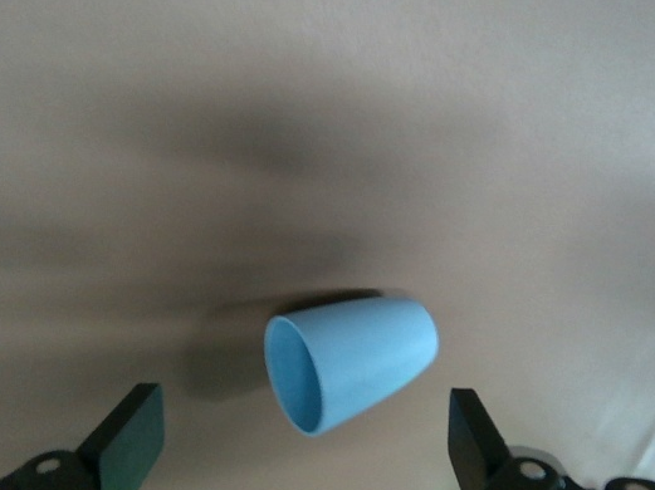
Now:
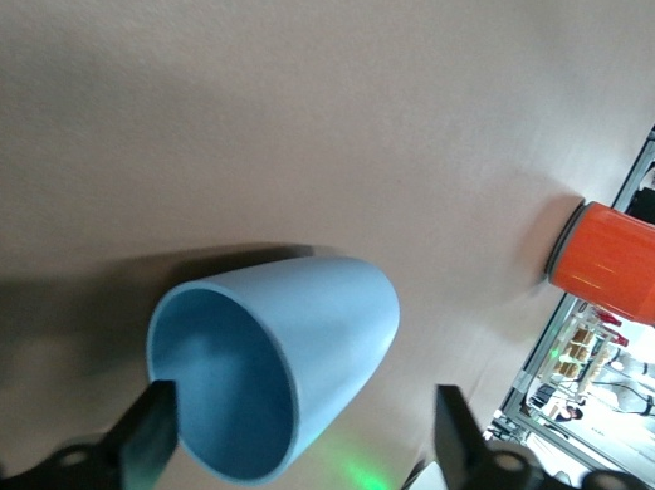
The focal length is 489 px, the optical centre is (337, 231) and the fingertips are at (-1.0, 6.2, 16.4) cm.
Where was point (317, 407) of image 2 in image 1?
[343, 400]
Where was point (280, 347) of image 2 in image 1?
[314, 359]
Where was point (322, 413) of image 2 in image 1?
[349, 405]
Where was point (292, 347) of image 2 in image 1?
[323, 359]
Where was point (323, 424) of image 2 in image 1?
[350, 412]
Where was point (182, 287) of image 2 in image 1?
[274, 318]
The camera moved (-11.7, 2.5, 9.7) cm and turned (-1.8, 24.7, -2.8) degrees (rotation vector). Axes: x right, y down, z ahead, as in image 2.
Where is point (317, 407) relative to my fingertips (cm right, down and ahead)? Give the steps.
Match in image 1: (343, 400)
Lens distortion: small
Corrected for the turn = (343, 400) rotated by (1.8, -24.7, 2.8) degrees = (111, 393)
Parallax in x = 111 - 317 = -206 px
Pixels from centre = 111 - 337 = -226 px
Depth = (focal length * move right - pixels from centre * move ahead) / parallax = (489 * (-11.7) - (-226) * 9.7) / (-206) = (-5721.3 - (-2192.2)) / (-206) = -3529.1 / (-206) = 17.1 cm
Right of the camera = (x - centre x) * depth / focal length = (317 - 337) * 17.1 / 489 = -0.7 cm
Down from the camera = (y - centre y) * depth / focal length = (407 - 231) * 17.1 / 489 = 6.2 cm
Offset = (right, down, depth) - fingertips = (-0.7, 6.2, 17.1) - (-1.0, 6.2, 16.4) = (0.3, 0.0, 0.7) cm
Is that point where the fingertips would close? maybe
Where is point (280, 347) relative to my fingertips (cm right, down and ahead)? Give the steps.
Match in image 1: (314, 359)
Lens distortion: small
Corrected for the turn = (314, 359) rotated by (1.8, -24.7, 2.8) degrees = (78, 351)
Parallax in x = 78 - 280 = -202 px
Pixels from centre = 78 - 337 = -259 px
Depth = (focal length * move right - pixels from centre * move ahead) / parallax = (489 * (-11.7) - (-259) * 9.7) / (-202) = (-5721.3 - (-2512.3)) / (-202) = -3209 / (-202) = 15.9 cm
Right of the camera = (x - centre x) * depth / focal length = (280 - 337) * 15.9 / 489 = -1.9 cm
Down from the camera = (y - centre y) * depth / focal length = (347 - 231) * 15.9 / 489 = 3.8 cm
Offset = (right, down, depth) - fingertips = (-1.9, 3.8, 15.9) - (-1.0, 6.2, 16.4) = (-0.9, -2.4, -0.5) cm
Is that point where the fingertips would close? no
